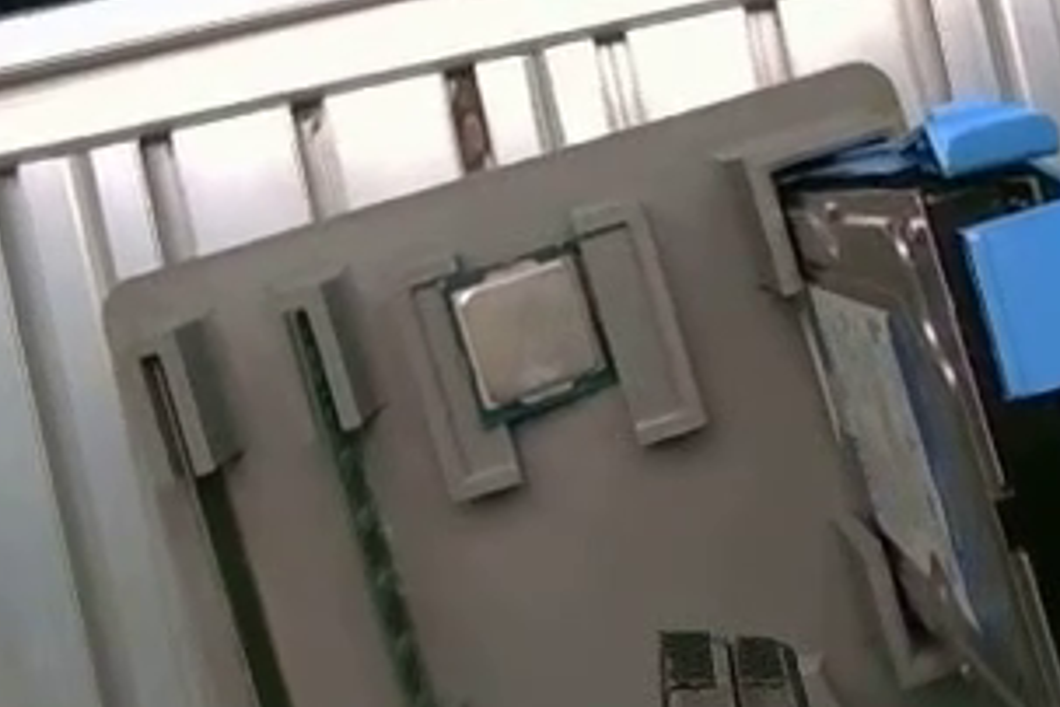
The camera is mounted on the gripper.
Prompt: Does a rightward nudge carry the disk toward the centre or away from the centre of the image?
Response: Away from the centre

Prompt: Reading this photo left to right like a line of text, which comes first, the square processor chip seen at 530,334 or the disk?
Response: The square processor chip

